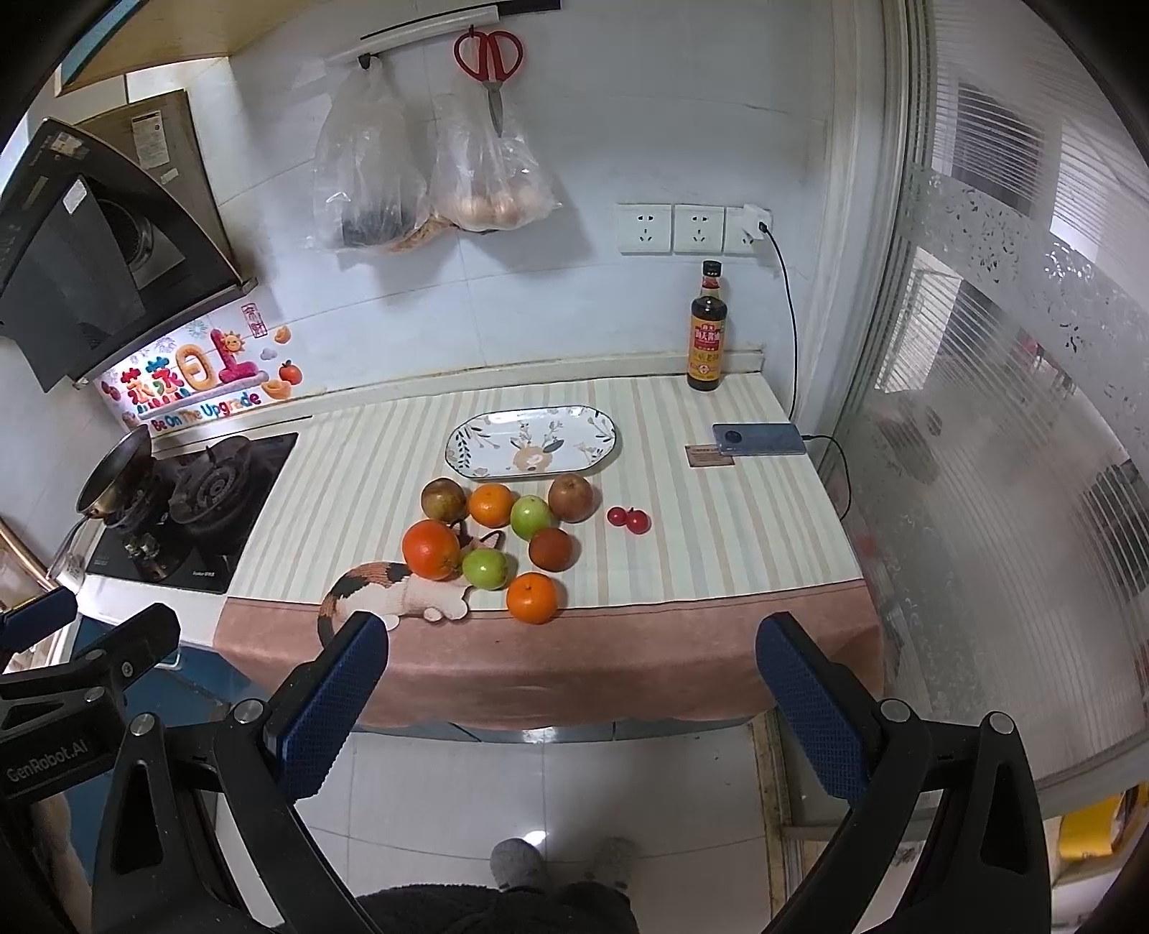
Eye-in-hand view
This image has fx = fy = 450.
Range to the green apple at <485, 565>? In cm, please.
54.0 centimetres
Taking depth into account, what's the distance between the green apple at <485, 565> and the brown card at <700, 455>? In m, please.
0.376 metres
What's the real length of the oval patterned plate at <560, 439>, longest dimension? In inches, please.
11.1 inches
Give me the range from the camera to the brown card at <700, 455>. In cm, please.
68.9 centimetres
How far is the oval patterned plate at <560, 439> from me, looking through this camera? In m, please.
0.728 metres
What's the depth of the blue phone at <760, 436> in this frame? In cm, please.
70.0 centimetres
